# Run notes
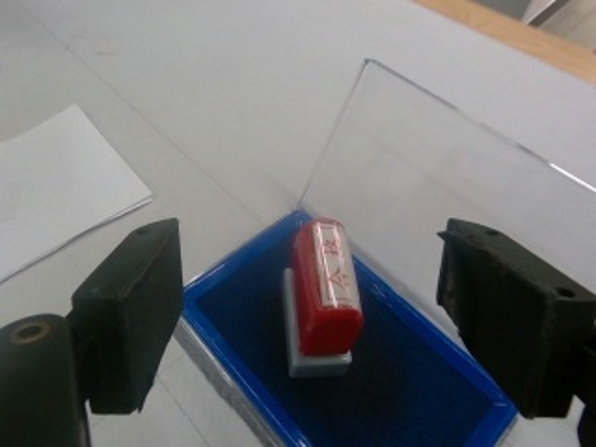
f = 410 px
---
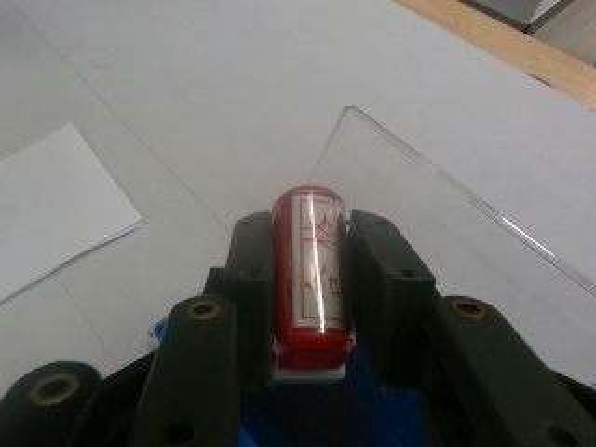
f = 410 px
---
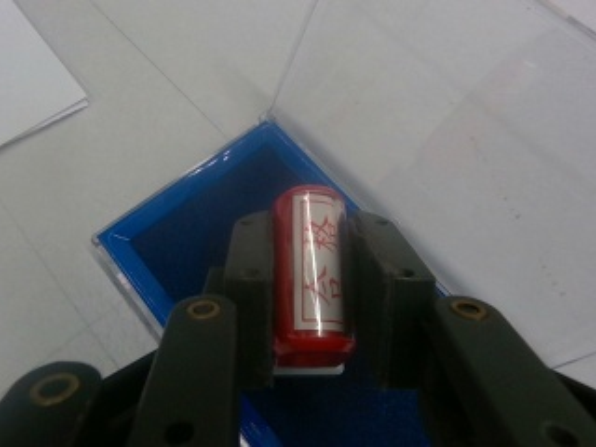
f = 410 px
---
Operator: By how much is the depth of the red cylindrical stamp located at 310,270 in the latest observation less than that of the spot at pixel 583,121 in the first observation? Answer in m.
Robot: 0.219 m
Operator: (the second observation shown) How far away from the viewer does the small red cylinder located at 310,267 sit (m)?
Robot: about 0.092 m
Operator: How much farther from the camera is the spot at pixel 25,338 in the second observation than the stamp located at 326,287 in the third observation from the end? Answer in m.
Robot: 0.057 m
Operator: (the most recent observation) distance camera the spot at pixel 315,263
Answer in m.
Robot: about 0.093 m
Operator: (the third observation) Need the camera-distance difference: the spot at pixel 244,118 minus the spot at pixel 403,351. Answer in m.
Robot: about 0.109 m
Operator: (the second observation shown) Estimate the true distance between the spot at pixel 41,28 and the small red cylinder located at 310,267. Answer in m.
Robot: about 0.389 m
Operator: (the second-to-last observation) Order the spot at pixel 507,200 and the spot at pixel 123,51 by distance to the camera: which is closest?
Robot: the spot at pixel 507,200
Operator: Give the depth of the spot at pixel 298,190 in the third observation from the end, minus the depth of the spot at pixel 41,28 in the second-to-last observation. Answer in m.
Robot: -0.099 m
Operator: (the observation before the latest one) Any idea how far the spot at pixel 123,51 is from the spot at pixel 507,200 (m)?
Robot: about 0.322 m
